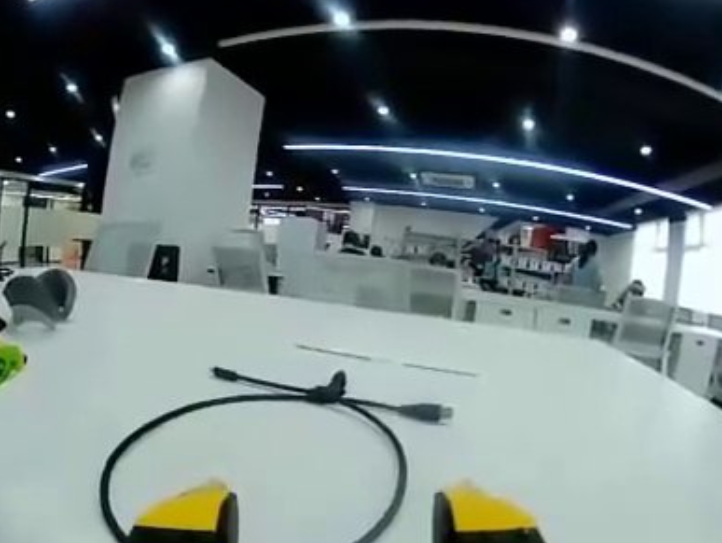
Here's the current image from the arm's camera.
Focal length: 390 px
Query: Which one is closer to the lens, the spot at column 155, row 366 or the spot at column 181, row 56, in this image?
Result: spot at column 155, row 366
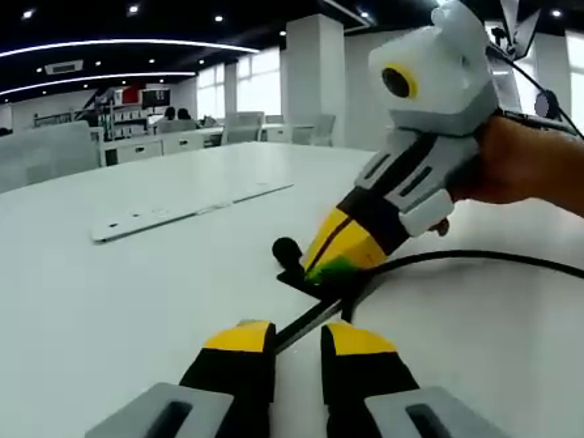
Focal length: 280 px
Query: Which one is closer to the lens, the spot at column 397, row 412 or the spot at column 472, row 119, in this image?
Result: spot at column 397, row 412
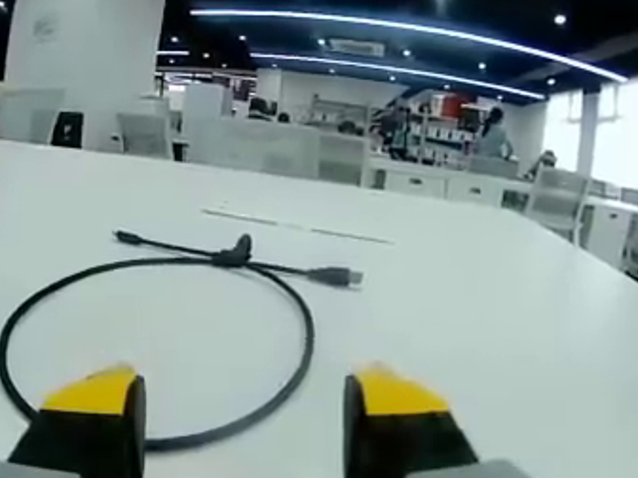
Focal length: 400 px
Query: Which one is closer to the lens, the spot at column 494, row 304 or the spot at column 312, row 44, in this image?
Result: spot at column 494, row 304
